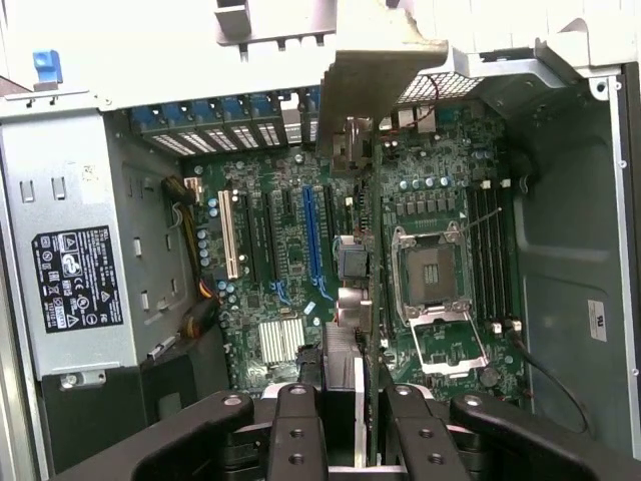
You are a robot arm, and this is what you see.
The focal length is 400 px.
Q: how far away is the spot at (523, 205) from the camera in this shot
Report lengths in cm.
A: Somewhere near 38.8 cm.
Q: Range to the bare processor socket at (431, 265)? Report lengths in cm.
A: Looks like 39.8 cm.
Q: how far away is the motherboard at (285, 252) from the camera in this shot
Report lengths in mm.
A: 396 mm, roughly.
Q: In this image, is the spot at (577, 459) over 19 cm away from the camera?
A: No
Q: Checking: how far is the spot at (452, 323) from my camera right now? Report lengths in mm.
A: Around 402 mm.
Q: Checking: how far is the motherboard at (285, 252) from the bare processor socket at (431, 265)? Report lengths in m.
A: approx 0.147 m
